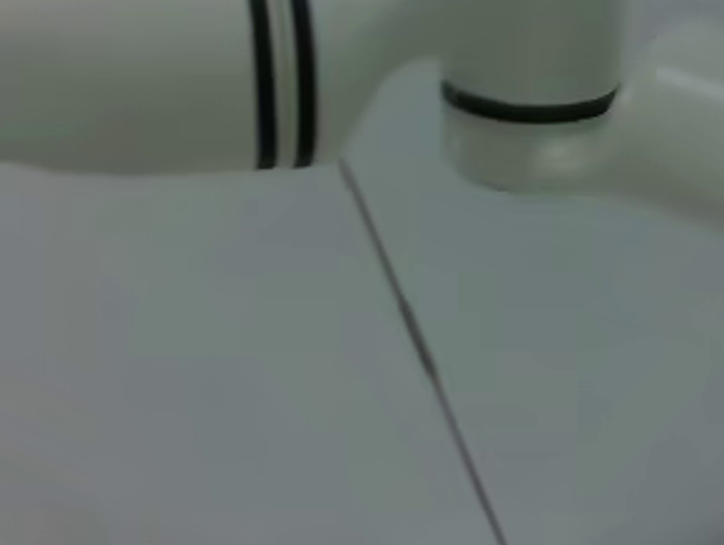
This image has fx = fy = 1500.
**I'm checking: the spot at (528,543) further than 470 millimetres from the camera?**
yes

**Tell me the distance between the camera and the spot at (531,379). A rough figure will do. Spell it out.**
eight hundred eighty-three millimetres

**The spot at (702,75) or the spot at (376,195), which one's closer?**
the spot at (702,75)

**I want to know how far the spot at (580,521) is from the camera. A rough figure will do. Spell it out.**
eight hundred ninety-four millimetres

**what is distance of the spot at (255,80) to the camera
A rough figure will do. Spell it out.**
five hundred twelve millimetres

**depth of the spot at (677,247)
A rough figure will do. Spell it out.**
eight hundred eighty-nine millimetres

